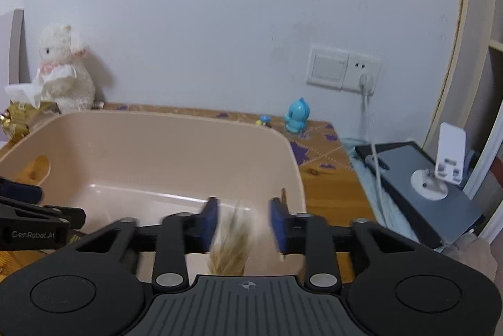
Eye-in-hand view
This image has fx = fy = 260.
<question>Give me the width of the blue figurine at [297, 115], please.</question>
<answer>Around 4.5 centimeters.</answer>
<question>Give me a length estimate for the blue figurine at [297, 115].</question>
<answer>Around 7.6 centimeters.</answer>
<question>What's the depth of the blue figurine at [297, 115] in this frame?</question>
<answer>Around 52.3 centimeters.</answer>
